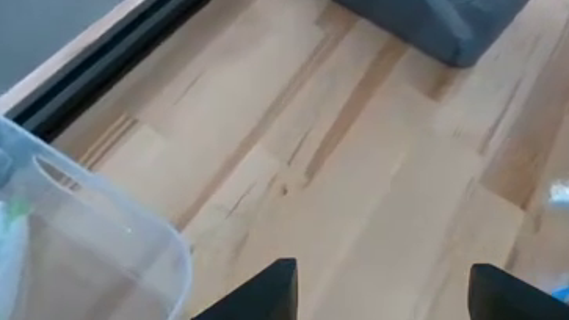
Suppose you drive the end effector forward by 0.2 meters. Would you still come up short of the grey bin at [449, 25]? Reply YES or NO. YES
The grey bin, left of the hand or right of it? right
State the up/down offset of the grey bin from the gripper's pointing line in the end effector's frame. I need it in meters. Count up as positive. +0.052
